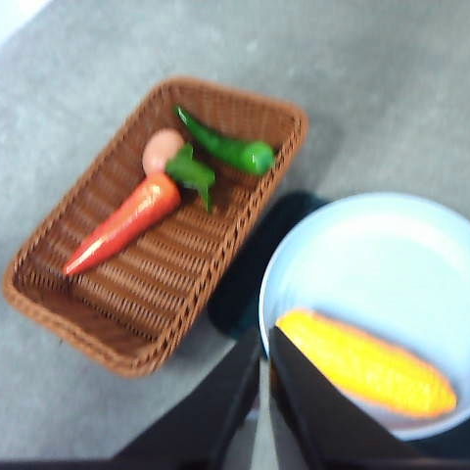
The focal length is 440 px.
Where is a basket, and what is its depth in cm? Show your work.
Position in the image: (137, 284)
Edges: (69, 342), (233, 90)
Apparent span = √((233 − 69)² + (342 − 90)²) = 301 px
Physical span ≈ 29.1 cm
Distance = focal length × physical span / apparent span = 440 × 29.1 / 301 = 42.5 cm
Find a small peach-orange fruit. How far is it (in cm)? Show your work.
Position in the image: (163, 148)
Edges: (144, 170), (176, 129)
Apparent span = √((176 − 144)² + (170 − 129)²) = 52 px
Physical span ≈ 5.6 cm
Distance = focal length × physical span / apparent span = 440 × 5.6 / 52 = 47.4 cm
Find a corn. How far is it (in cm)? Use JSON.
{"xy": [364, 365], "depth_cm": 32.3}
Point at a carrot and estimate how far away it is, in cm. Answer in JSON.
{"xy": [122, 225], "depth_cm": 43.6}
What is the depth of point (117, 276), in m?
0.445
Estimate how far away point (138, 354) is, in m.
0.353
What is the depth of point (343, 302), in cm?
39.2
